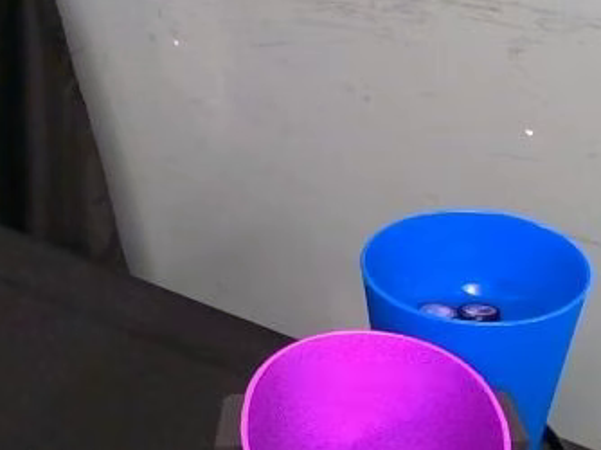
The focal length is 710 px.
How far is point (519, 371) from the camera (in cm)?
18.4
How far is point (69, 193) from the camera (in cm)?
90.1
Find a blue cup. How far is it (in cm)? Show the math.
Position in the image: (447, 258)
Endpoints: (394, 222), (564, 358)
Size in pixels = sqrt((564 - 394)**2 + (358 - 222)**2) = 218 px
Real size ~ 6.5 cm
Depth = focal length * real size / size in pixels = 710 * 6.5 / 218 = 21.2 cm
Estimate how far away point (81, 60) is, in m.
0.905
